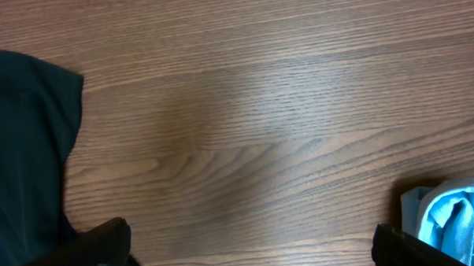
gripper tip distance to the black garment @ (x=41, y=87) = 0.300 metres
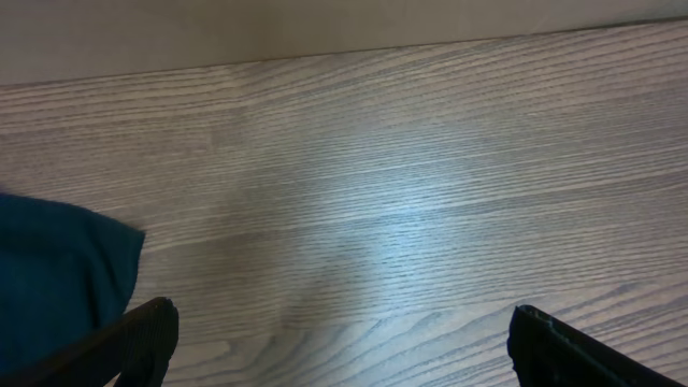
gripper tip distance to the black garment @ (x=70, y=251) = 0.305 metres
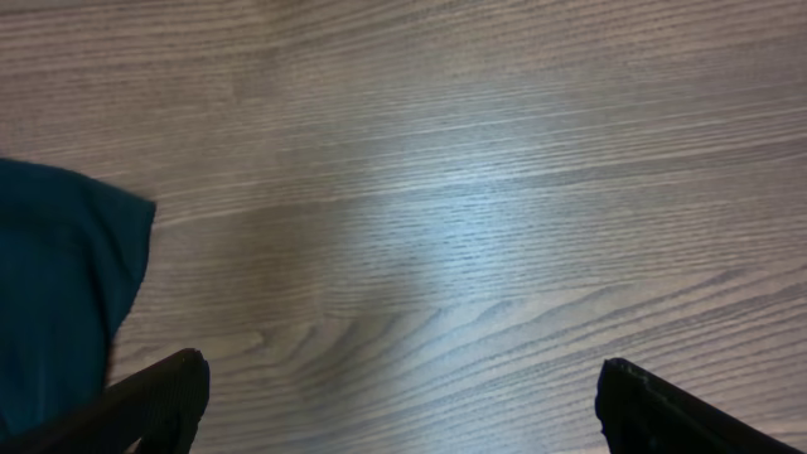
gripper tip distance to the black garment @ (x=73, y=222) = 0.301 metres
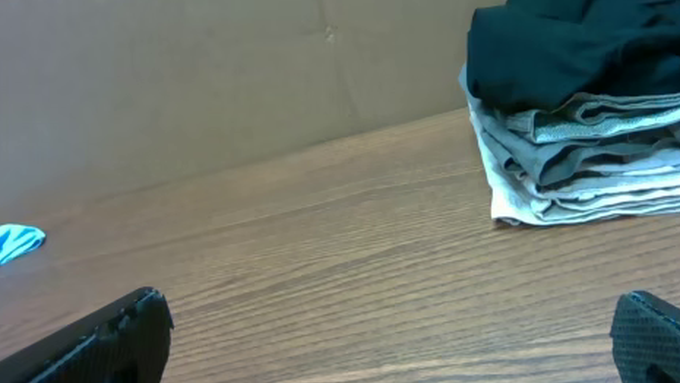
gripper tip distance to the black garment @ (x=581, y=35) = 0.318 metres
